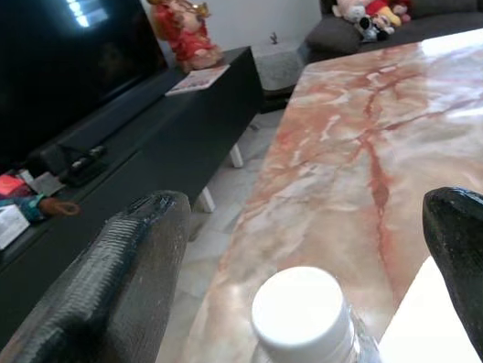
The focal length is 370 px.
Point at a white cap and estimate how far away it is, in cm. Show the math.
Position in the image: (302, 324)
Edge pixels: (257, 336), (346, 306)
Size in the image = √((346 − 257)² + (336 − 306)²) = 94 px
Physical size ≈ 2.8 cm
Distance = focal length × physical size ÷ size in the image = 370 × 2.8 ÷ 94 = 11.0 cm
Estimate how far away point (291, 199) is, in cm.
40.0
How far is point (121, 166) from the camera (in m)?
1.039
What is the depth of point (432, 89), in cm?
54.4
